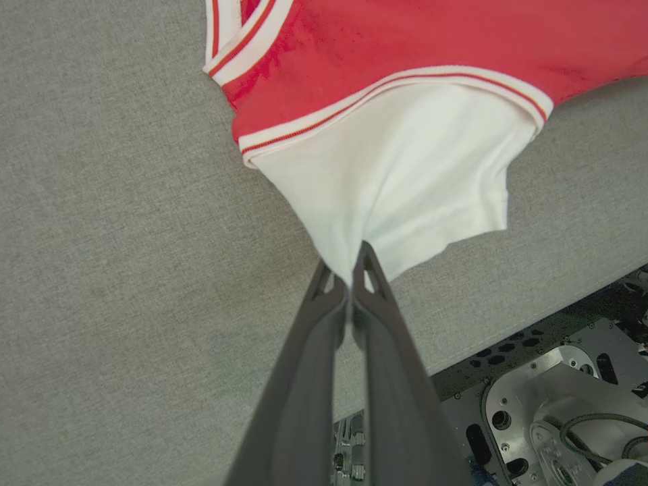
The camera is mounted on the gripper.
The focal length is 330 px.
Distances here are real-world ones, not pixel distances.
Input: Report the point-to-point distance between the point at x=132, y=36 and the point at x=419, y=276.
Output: 0.245 m
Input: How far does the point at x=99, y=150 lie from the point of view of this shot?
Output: 0.206 m
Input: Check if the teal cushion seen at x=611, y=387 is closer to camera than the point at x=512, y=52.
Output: Not in frame
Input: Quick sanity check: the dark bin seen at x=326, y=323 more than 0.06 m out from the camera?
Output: No dark bin visible
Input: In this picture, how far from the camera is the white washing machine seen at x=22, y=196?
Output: Not in view
